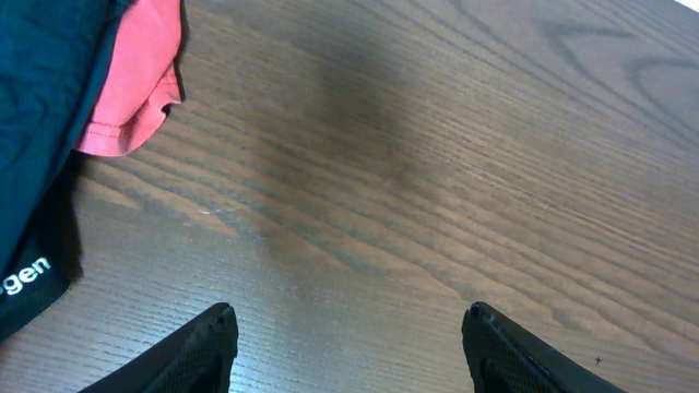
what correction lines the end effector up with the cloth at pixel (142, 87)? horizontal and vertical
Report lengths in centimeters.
Shift 12.3 centimeters left and 3.9 centimeters up.
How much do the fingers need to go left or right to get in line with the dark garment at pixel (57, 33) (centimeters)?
Probably 14.7 centimeters left.
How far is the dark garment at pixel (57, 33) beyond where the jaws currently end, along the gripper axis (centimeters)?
12.2 centimeters.
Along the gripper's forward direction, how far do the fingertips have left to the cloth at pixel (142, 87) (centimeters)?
About 14.3 centimeters, forward only.
